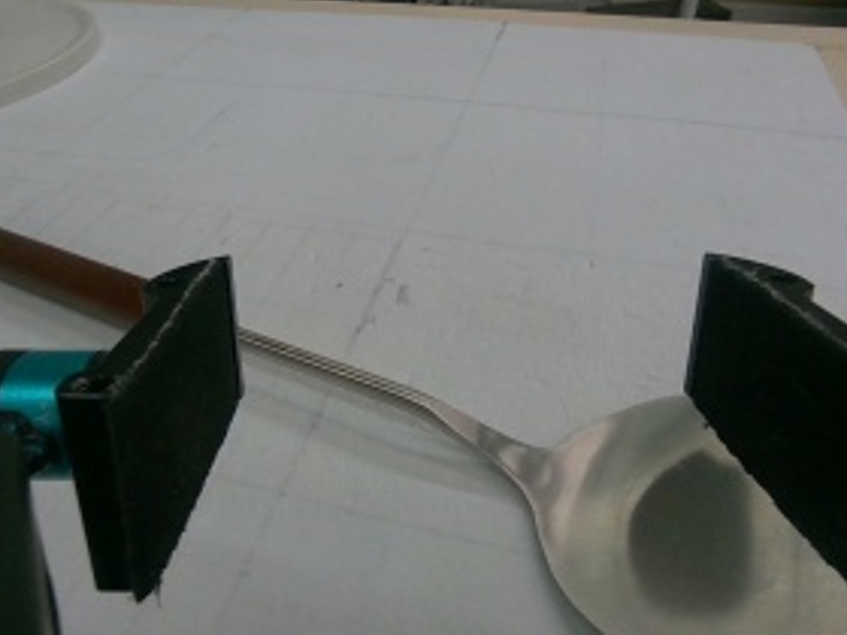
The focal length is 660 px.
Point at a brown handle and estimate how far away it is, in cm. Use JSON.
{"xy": [83, 282], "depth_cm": 23.6}
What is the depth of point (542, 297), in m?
0.240
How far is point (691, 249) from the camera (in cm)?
25.7
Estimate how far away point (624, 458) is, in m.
0.186
